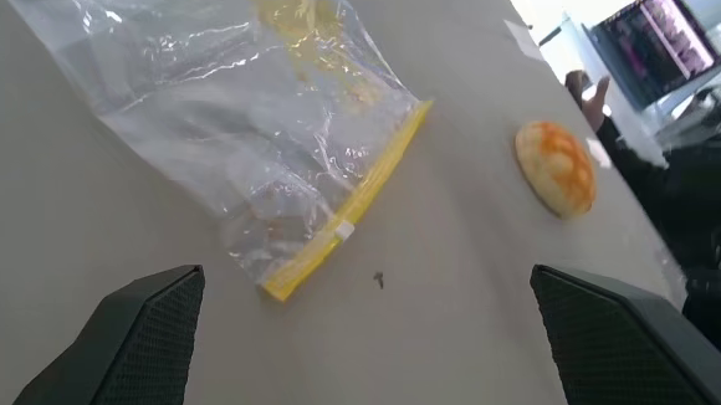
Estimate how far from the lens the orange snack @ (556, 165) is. 41.7 cm
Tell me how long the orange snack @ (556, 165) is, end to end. 9.4 cm
